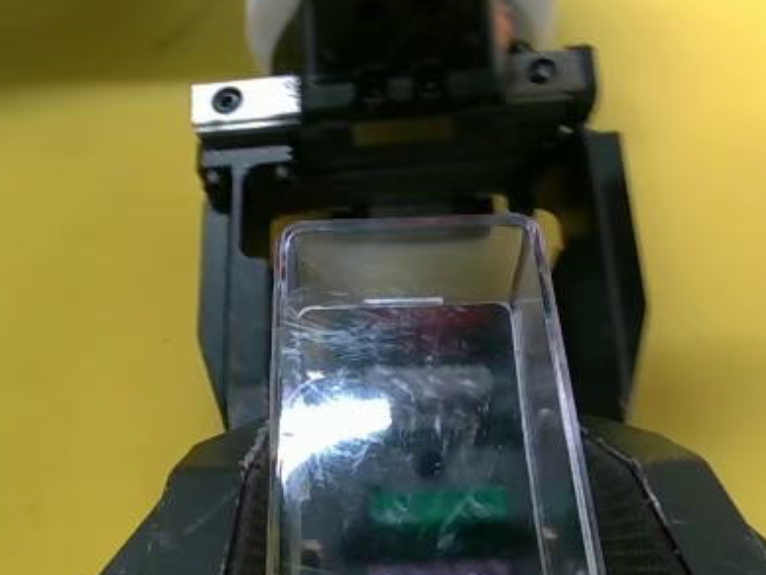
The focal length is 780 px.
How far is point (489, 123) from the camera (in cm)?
13.0
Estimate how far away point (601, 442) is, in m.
0.090
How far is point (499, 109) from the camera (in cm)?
12.7
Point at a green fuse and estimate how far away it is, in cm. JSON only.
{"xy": [481, 505], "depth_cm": 8.6}
